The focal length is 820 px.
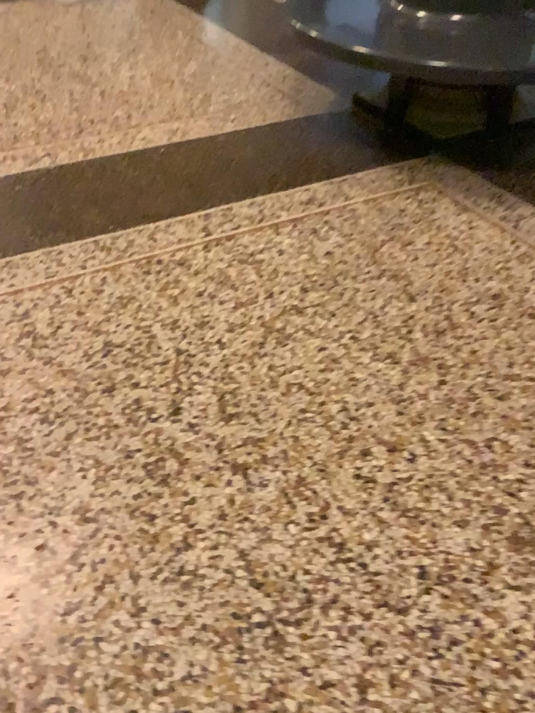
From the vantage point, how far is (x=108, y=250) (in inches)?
93.7

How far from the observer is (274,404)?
6.15 ft

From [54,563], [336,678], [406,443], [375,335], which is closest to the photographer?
[336,678]

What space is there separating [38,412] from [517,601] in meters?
1.05

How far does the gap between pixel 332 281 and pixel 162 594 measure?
1.07m

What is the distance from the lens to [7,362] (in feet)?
6.45

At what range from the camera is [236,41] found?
394cm

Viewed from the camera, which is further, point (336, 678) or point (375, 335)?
point (375, 335)

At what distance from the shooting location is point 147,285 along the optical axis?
224 cm

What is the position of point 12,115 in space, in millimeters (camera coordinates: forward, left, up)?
(3134, 992, 936)

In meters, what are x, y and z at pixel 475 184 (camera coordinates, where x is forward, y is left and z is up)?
(2.76, -0.70, 0.58)

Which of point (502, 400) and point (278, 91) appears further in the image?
point (278, 91)

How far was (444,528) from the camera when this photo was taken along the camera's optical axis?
161cm

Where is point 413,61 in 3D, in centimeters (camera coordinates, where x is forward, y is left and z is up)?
(256, -46, 93)

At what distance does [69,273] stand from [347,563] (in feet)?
3.88

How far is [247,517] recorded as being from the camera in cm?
162

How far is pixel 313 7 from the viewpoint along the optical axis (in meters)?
2.88

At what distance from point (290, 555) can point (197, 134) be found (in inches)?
75.2

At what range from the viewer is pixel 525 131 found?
3.06m

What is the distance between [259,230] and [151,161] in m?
0.59

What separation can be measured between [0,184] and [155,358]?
1080 mm

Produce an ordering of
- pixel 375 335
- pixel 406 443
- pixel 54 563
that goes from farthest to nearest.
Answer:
pixel 375 335, pixel 406 443, pixel 54 563

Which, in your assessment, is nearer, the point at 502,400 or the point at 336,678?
the point at 336,678
